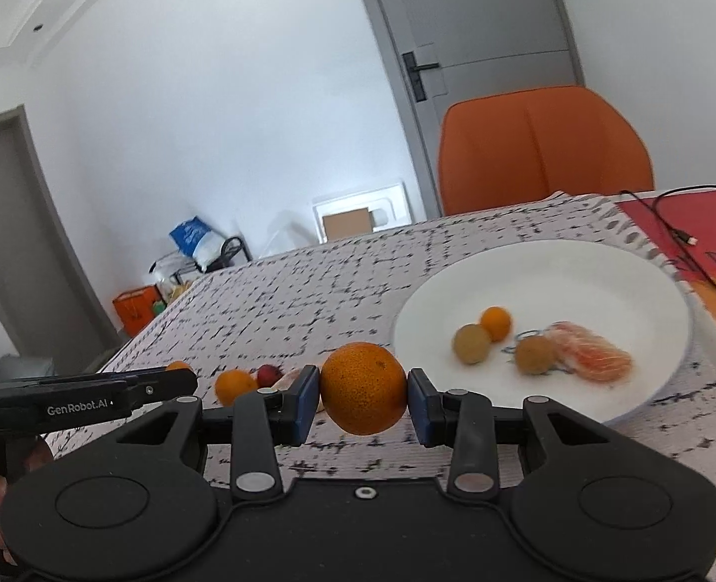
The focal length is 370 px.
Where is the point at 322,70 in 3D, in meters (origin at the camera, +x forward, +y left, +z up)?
(1.506, 0.170, 1.019)

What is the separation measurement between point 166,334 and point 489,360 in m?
0.423

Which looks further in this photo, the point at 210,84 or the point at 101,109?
the point at 101,109

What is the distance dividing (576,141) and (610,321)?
609 mm

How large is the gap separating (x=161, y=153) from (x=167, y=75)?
463 millimetres

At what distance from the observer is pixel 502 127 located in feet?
2.220

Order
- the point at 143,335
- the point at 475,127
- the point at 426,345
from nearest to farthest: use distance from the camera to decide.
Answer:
the point at 426,345 → the point at 143,335 → the point at 475,127

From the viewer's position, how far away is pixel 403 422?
22.6 cm

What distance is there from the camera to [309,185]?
5.924ft

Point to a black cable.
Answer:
(684, 236)

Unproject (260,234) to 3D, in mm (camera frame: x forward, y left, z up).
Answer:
(1998, 536, 310)

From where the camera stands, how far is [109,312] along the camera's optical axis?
7.896 ft

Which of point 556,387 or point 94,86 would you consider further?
point 94,86

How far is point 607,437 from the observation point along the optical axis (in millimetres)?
62

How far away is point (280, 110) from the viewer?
1.640 metres

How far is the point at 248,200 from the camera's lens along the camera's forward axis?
1.914 meters

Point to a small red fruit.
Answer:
[268,374]

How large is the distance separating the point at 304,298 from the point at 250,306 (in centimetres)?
8.5

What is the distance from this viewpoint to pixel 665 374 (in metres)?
0.137

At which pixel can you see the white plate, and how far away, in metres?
(655,276), 0.204 metres
